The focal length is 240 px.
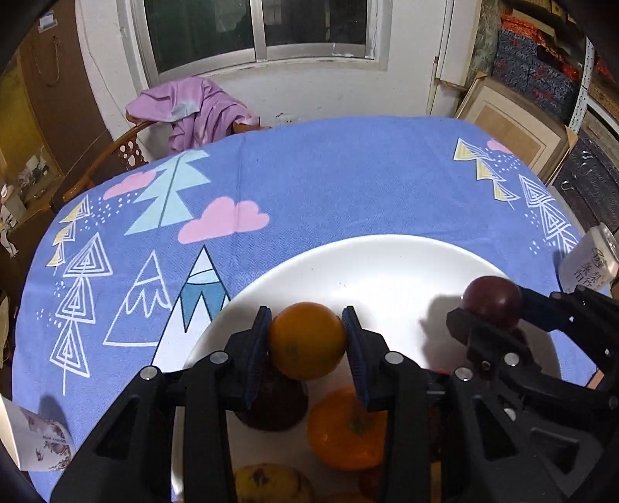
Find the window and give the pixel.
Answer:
(255, 27)

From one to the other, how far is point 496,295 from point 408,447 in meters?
0.092

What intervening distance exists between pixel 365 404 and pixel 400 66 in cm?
132.3

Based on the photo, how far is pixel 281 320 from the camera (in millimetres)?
103

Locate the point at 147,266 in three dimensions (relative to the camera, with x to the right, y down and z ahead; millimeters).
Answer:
(-144, 10, 182)

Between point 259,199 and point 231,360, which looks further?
point 259,199

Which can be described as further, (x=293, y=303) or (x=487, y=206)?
(x=487, y=206)

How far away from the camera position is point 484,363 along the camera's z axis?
76 millimetres

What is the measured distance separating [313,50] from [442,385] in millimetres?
1266

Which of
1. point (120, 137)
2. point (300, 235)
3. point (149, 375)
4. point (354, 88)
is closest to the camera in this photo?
point (149, 375)

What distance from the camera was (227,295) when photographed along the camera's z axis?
0.168 meters

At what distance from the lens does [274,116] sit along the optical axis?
990 mm

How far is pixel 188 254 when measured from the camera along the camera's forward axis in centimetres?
18.9

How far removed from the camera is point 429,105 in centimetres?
101.2

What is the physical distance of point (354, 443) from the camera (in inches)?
2.95

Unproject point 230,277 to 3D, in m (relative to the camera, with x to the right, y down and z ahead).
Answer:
(-0.058, 0.017, 0.177)

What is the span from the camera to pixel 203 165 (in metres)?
0.253

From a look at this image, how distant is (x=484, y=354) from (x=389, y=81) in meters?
1.274

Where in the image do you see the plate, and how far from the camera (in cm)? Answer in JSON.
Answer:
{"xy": [379, 267], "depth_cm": 14.8}
